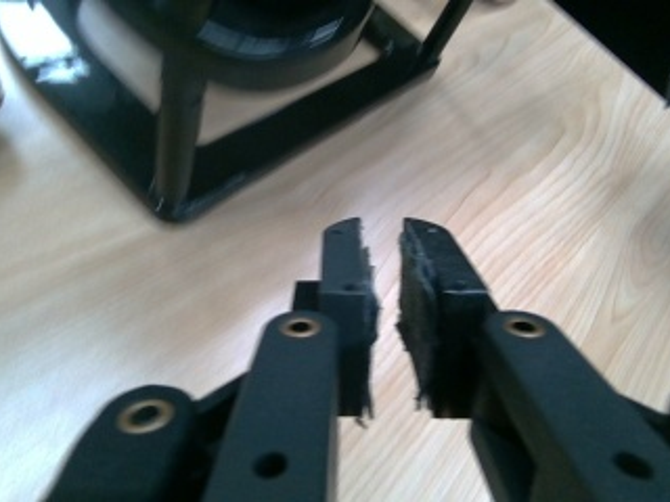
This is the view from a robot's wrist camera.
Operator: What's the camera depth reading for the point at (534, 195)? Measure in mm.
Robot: 337mm.
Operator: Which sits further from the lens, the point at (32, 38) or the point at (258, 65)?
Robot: The point at (32, 38).
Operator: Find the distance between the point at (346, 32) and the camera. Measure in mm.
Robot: 168mm.
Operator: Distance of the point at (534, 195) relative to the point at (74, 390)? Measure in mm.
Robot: 313mm.
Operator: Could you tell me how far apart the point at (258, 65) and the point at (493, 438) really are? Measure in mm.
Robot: 130mm.
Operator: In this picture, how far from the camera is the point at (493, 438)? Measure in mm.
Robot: 73mm.
